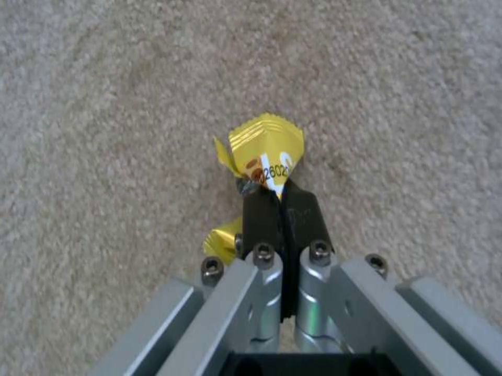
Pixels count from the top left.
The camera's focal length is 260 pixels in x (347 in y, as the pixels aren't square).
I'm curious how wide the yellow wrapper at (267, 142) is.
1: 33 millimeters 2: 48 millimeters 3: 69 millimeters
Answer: 1
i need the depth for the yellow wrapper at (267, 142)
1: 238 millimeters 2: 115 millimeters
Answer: 2
